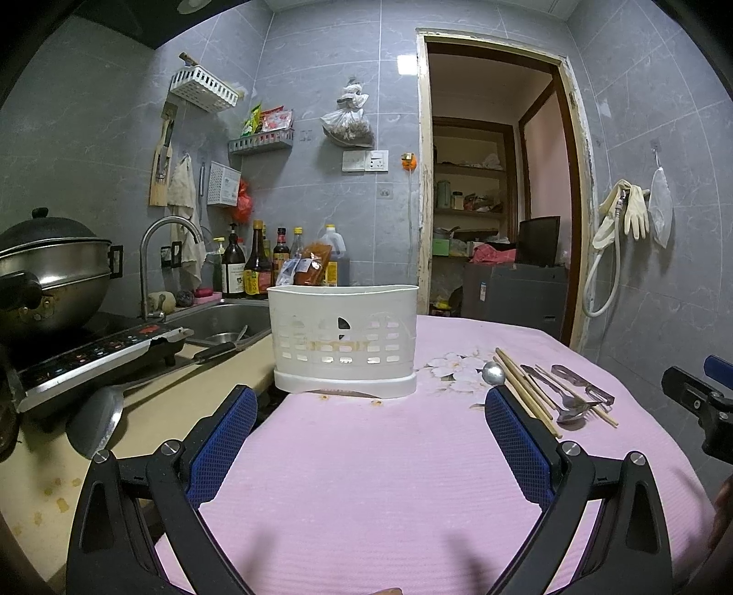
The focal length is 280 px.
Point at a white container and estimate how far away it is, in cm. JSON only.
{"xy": [337, 339], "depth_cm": 31.9}
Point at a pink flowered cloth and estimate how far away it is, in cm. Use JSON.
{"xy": [344, 494], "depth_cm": 17.2}
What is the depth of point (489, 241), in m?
2.053
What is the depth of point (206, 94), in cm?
59.5
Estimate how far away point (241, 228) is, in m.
1.059
